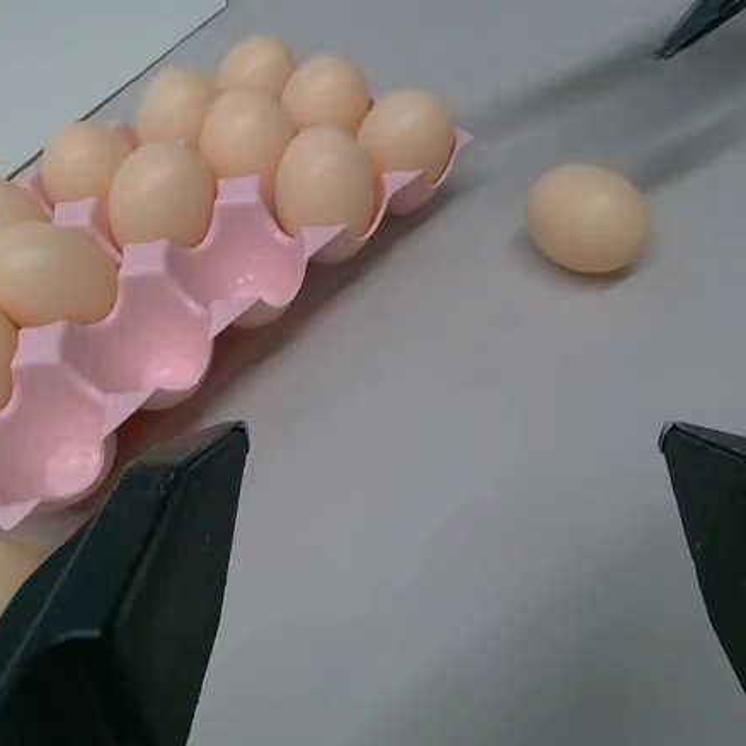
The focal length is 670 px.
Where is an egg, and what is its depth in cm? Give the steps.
Position in the image: (586, 213)
Edges: (527, 219), (649, 219)
Size in pixels = 649 − 527 = 122 px
Real size ≈ 4.3 cm
Depth = focal length × real size ÷ size in pixels = 670 × 4.3 ÷ 122 = 23.6 cm
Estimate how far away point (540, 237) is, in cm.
24.8
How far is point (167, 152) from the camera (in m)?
0.241
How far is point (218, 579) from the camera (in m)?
0.085
